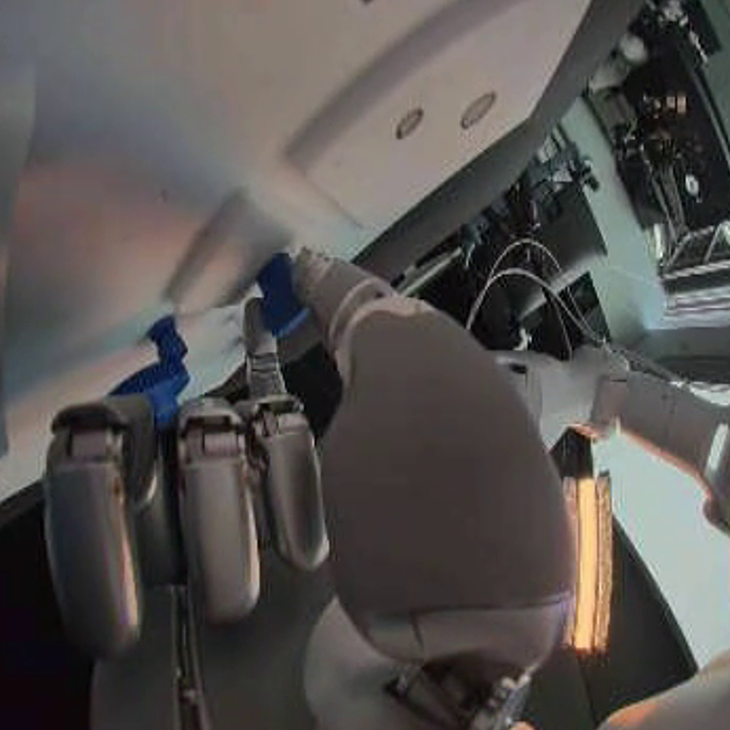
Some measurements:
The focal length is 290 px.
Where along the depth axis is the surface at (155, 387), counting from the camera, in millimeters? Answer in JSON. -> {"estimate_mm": 130}
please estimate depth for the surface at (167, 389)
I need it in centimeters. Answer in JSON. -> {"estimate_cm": 14.2}
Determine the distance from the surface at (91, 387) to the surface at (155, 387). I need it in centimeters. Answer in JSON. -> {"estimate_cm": 3.7}
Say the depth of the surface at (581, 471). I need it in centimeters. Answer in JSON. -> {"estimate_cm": 62.7}
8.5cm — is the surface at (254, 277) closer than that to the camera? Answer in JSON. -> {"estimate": false}
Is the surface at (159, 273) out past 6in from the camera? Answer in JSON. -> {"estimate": false}
